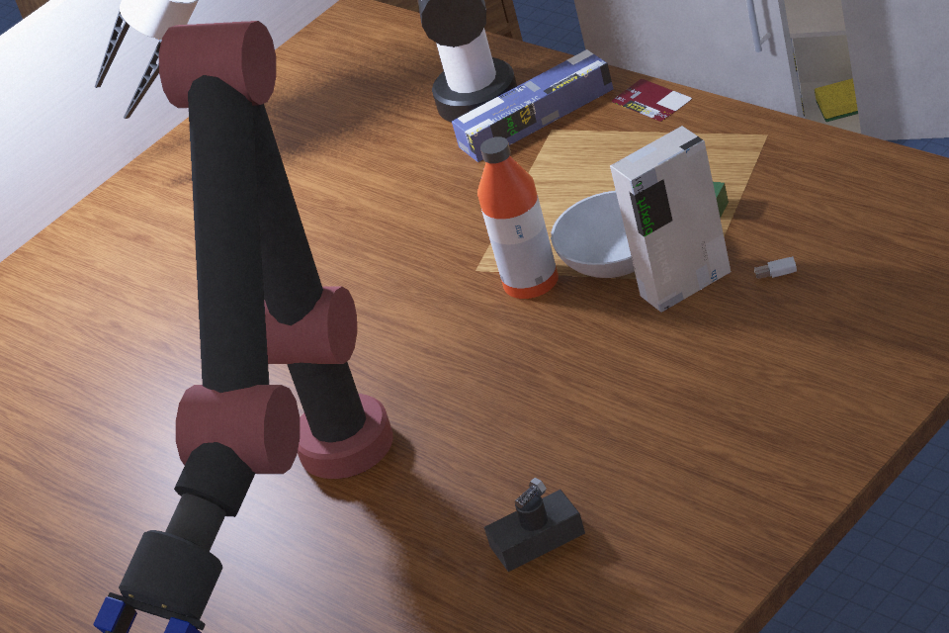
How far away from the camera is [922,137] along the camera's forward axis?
3894 millimetres

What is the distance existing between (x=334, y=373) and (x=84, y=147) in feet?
2.32

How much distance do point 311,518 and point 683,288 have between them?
18.46 inches

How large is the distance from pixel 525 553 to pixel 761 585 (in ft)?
0.76

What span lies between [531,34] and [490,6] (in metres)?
0.67

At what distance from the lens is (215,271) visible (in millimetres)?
2053

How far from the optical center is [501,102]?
2806 mm

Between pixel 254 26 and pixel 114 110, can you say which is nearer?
pixel 254 26

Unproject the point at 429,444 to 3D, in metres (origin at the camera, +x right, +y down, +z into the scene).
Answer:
(-0.046, 0.132, 2.414)

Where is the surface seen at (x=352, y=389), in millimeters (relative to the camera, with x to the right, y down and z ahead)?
(-124, 74, 2379)

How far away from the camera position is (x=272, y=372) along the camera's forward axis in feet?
8.42

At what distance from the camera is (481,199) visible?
8.203ft

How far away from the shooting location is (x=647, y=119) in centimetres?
278.1

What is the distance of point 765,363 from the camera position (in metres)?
2.39

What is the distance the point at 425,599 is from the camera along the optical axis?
2240 millimetres

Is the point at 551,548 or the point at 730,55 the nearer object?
the point at 551,548

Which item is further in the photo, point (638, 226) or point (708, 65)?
point (708, 65)
